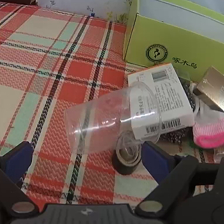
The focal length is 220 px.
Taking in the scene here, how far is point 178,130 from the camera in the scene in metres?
0.24

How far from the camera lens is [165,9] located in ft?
1.33

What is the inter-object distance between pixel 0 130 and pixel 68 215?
0.631ft

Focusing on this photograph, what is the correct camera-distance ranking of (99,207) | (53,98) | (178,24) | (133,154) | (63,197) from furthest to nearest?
1. (178,24)
2. (53,98)
3. (133,154)
4. (63,197)
5. (99,207)

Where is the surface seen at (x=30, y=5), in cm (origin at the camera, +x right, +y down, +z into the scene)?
(-18.4, -24.4, 42.7)

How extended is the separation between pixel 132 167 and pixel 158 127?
0.155 feet

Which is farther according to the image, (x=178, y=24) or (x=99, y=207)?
(x=178, y=24)

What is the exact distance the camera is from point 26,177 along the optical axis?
0.627 feet

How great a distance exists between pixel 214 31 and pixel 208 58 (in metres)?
0.16

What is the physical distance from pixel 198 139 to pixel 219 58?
6.26 inches

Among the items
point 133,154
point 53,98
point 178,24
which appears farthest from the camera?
point 178,24

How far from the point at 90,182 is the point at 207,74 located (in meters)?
0.18

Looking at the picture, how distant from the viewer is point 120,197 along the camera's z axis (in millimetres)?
203

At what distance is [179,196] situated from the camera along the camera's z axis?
0.07 m

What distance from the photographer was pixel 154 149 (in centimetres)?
13.0

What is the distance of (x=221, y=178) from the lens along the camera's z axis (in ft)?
0.26

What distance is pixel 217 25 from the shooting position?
0.41 meters

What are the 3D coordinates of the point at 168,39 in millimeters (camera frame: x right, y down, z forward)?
(87, -105, 301)

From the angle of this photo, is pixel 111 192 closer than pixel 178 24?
Yes

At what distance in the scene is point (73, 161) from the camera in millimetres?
217

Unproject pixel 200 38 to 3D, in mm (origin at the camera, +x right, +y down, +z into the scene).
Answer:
(134, -106, 290)

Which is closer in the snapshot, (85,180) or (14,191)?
(14,191)

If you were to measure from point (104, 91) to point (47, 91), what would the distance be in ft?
0.25
